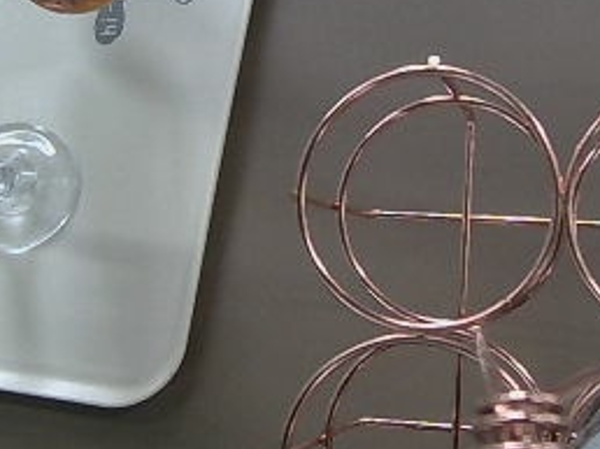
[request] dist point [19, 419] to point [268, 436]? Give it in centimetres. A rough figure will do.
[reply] About 13 cm.
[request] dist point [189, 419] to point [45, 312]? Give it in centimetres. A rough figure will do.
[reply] About 9 cm.
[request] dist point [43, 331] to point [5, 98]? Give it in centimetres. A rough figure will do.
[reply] About 13 cm.
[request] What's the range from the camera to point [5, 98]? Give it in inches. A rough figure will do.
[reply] Somewhere near 24 in.
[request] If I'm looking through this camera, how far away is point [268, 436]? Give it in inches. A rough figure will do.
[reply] It's roughly 21 in from the lens.
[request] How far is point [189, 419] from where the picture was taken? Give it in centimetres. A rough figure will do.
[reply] Its depth is about 55 cm.
